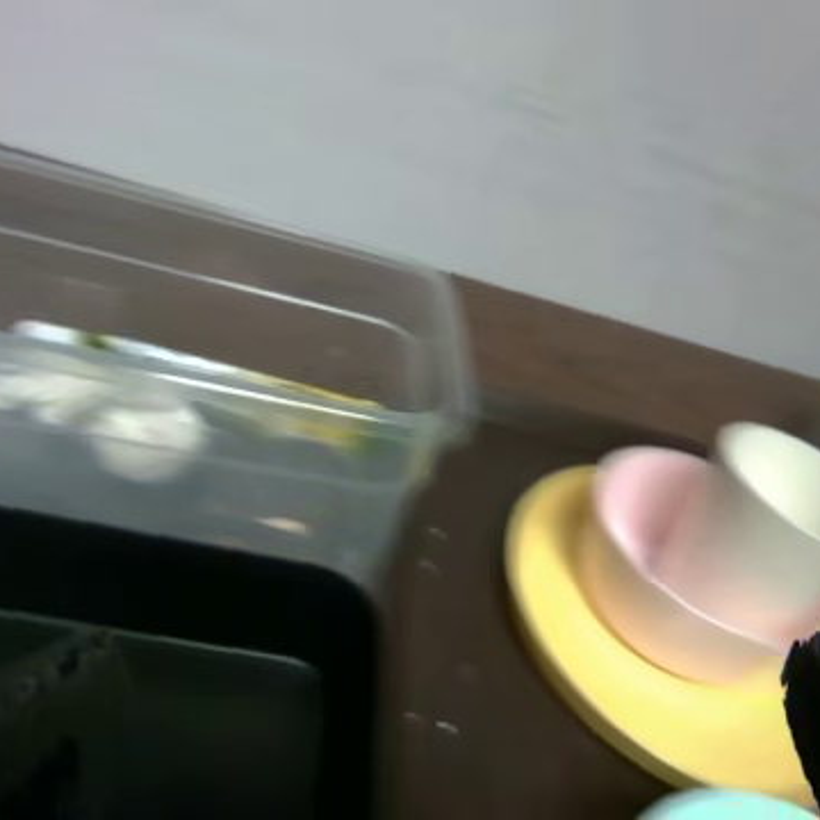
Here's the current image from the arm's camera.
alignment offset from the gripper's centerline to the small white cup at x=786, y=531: 128 millimetres to the right and 94 millimetres down.
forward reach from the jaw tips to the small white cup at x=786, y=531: 164 millimetres.
